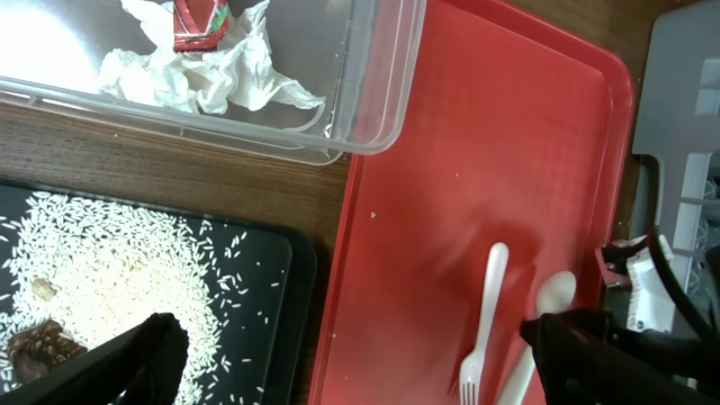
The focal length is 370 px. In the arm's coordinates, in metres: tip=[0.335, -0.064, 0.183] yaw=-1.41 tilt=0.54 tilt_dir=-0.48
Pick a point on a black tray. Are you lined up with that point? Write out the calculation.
Black tray: pixel (278, 248)
Going straight down, the gripper lands at: (273, 240)
Gap right in the image ≈ 0.003 m
Gap up in the image ≈ -0.006 m
Image right, in the arm's axes = (cos(yaw), sin(yaw)) = (cos(-1.41), sin(-1.41)) = (0.160, -0.987)
Image up, in the arm's axes = (-sin(yaw), cos(yaw)) = (0.987, 0.160)
Move = gap right · image right + gap up · image up = 0.003 · (0.160, -0.987) + (-0.006) · (0.987, 0.160) = (-0.005, -0.004) m
Target = tip + move = (0.335, -0.064) + (-0.005, -0.004) = (0.330, -0.068) m
Distance to move = √((-0.005)² + (-0.004)²) = 0.006 m
Lined up (within 0.02 m)? 0.006 < 0.02, so yes
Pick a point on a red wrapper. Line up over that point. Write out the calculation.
Red wrapper: pixel (204, 38)
Going straight down, the gripper lands at: (273, 240)
Gap right in the image ≈ -0.045 m
Gap up in the image ≈ 0.121 m
Image right, in the arm's axes = (cos(yaw), sin(yaw)) = (cos(-1.41), sin(-1.41)) = (0.160, -0.987)
Image up, in the arm's axes = (-sin(yaw), cos(yaw)) = (0.987, 0.160)
Move = gap right · image right + gap up · image up = -0.045 · (0.160, -0.987) + 0.121 · (0.987, 0.160) = (0.112, 0.064) m
Target = tip + move = (0.335, -0.064) + (0.112, 0.064) = (0.447, 0.000) m
Distance to move = √(0.112² + 0.064²) = 0.129 m
Already lined up (within 0.02 m)? 0.129 ≥ 0.02, so no
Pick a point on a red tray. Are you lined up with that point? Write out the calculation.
Red tray: pixel (498, 170)
Going straight down, the gripper lands at: (273, 240)
Gap right in the image ≈ 0.208 m
Gap up in the image ≈ 0.059 m
Image right, in the arm's axes = (cos(yaw), sin(yaw)) = (cos(-1.41), sin(-1.41)) = (0.160, -0.987)
Image up, in the arm's axes = (-sin(yaw), cos(yaw)) = (0.987, 0.160)
Move = gap right · image right + gap up · image up = 0.208 · (0.160, -0.987) + 0.059 · (0.987, 0.160) = (0.092, -0.196) m
Target = tip + move = (0.335, -0.064) + (0.092, -0.196) = (0.427, -0.260) m
Distance to move = √(0.092² + (-0.196)²) = 0.217 m
Lined up (within 0.02 m)? 0.217 ≥ 0.02, so no
